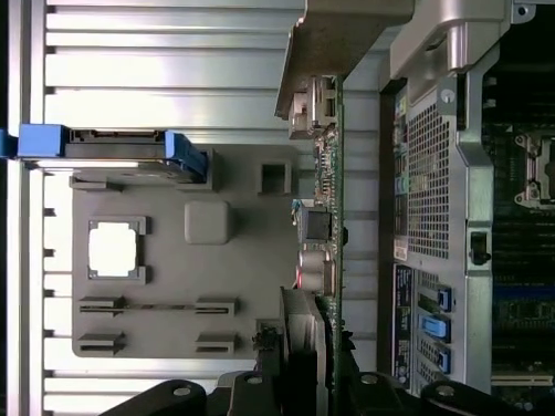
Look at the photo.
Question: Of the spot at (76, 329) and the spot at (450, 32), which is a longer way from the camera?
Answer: the spot at (76, 329)

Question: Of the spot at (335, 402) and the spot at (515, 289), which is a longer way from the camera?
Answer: the spot at (515, 289)

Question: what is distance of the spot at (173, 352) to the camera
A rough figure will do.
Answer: about 0.42 metres

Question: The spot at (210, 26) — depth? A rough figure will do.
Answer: about 0.43 metres

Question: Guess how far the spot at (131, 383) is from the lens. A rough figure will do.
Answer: about 0.42 metres

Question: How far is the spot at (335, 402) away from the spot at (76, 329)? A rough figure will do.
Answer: about 0.37 metres

